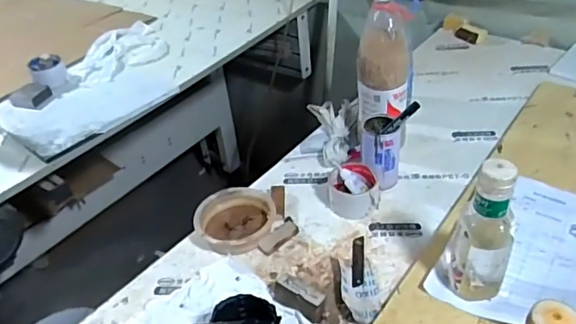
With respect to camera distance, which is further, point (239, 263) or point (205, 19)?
point (205, 19)

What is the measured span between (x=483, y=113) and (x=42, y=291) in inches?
63.77

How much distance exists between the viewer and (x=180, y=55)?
1.299 m

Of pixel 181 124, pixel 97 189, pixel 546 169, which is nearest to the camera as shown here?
pixel 546 169

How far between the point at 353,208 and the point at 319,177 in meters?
0.106

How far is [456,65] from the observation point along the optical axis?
3.799 feet

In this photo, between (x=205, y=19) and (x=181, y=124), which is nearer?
(x=205, y=19)

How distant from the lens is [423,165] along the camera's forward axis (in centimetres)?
89.1

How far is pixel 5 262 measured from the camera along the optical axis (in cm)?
109.5

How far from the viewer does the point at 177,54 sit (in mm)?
1305

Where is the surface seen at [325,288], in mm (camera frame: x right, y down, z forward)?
(53, 182, 708)

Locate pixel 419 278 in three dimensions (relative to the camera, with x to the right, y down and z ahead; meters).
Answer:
(0.182, 0.161, 0.681)

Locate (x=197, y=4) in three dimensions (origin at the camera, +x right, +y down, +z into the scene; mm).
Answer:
(-292, -508, 1586)

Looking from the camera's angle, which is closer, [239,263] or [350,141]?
[239,263]

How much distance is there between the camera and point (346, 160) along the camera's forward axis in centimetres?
88.3

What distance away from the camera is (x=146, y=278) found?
0.747 metres

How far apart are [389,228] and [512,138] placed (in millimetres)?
313

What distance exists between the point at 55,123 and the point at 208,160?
112.4 cm

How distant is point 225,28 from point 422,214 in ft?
2.836

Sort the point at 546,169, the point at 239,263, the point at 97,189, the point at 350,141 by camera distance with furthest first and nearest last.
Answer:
1. the point at 97,189
2. the point at 350,141
3. the point at 546,169
4. the point at 239,263

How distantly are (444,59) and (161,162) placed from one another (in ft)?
3.439

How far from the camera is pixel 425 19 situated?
53.43 inches

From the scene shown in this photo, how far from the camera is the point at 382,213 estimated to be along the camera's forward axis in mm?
813
